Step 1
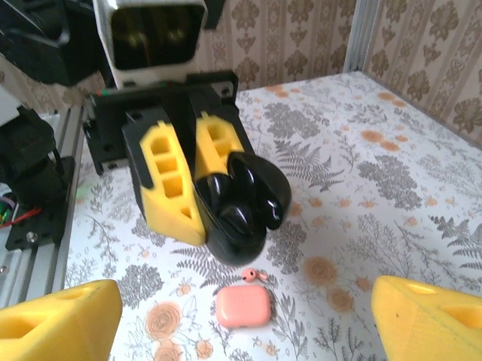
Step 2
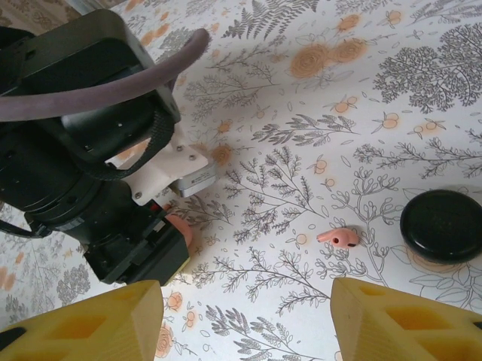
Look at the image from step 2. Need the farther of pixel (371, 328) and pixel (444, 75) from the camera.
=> Of pixel (371, 328) and pixel (444, 75), the one with the larger depth is pixel (444, 75).
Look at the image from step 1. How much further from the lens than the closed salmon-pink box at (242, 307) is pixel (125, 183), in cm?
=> Pixel (125, 183) is more remote from the camera than the closed salmon-pink box at (242, 307) by 18.3 cm.
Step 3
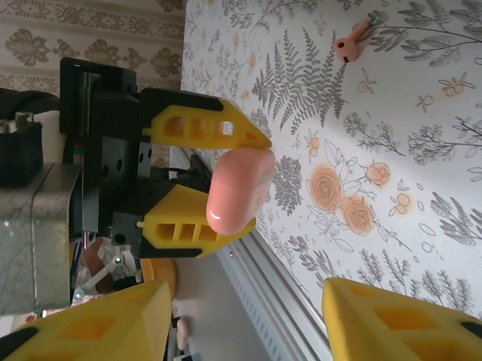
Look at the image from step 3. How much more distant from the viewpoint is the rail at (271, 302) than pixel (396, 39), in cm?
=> The rail at (271, 302) is more remote from the camera than pixel (396, 39) by 17.1 cm.
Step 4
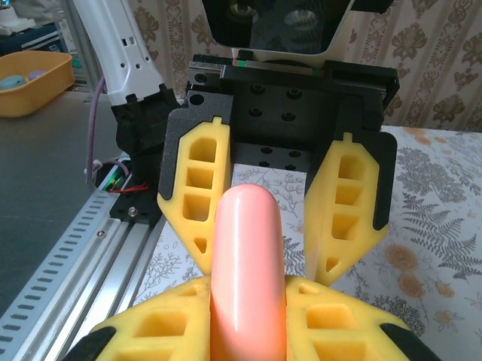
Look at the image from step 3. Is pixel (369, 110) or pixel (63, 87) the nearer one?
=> Comparing pixel (369, 110) and pixel (63, 87), the smaller distance from the camera belongs to pixel (63, 87).
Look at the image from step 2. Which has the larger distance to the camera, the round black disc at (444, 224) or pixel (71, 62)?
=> Between the round black disc at (444, 224) and pixel (71, 62), the object deeper in the scene is the round black disc at (444, 224).
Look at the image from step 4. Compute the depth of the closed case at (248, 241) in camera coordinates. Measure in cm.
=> The range from the camera to the closed case at (248, 241) is 8.2 cm.
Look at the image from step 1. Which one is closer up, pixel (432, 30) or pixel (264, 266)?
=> In the comparison between pixel (432, 30) and pixel (264, 266), the closer to the camera is pixel (264, 266).
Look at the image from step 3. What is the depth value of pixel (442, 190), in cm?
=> Pixel (442, 190) has a depth from the camera of 17.1 cm.
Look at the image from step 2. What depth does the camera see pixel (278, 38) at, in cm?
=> From the look of it, pixel (278, 38) is 35.9 cm from the camera.
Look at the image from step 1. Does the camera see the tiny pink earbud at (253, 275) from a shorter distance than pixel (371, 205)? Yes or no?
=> yes
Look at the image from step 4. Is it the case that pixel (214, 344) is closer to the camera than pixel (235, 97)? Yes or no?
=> yes
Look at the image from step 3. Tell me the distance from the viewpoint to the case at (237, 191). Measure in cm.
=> Measured from the camera, the case at (237, 191) is 13.3 cm away.
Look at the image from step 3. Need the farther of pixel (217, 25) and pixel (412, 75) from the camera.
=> Seen from the camera, of pixel (217, 25) and pixel (412, 75) the further one is pixel (217, 25).
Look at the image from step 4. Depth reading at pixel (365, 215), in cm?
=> From the look of it, pixel (365, 215) is 11.3 cm from the camera.
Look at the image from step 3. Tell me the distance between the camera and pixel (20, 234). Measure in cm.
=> The depth of pixel (20, 234) is 10.1 cm.
